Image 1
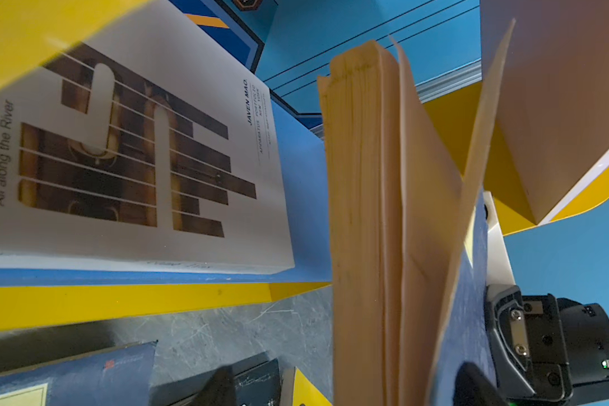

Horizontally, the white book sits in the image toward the left.
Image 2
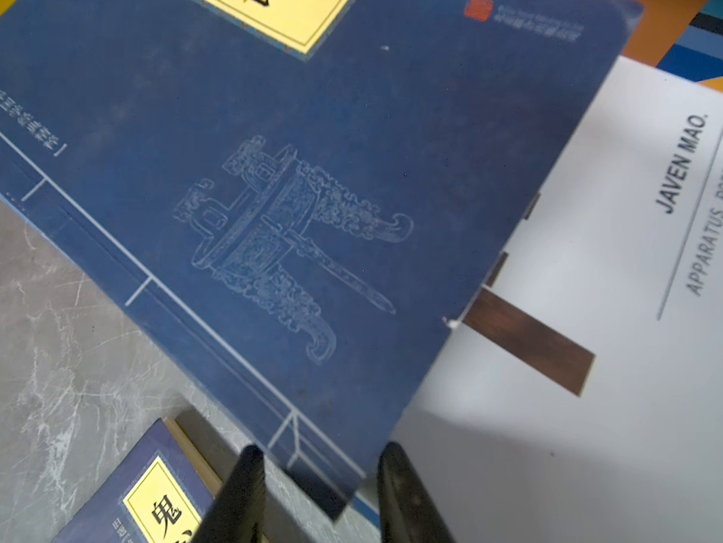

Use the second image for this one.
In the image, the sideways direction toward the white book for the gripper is right.
